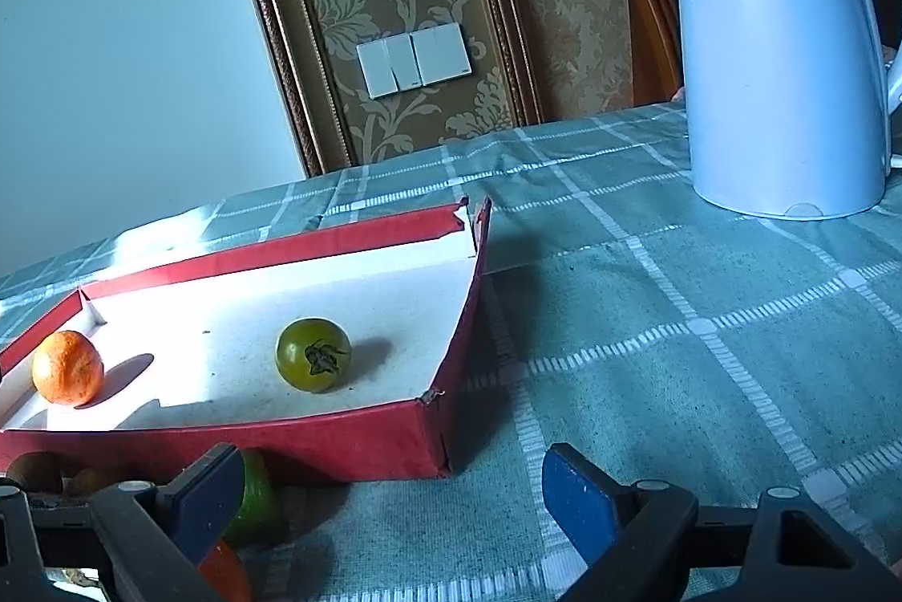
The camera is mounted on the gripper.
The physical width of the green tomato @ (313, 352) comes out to 3.4 centimetres.
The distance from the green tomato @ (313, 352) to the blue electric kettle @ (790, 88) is 30.8 centimetres.
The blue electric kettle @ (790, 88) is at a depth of 28.1 centimetres.
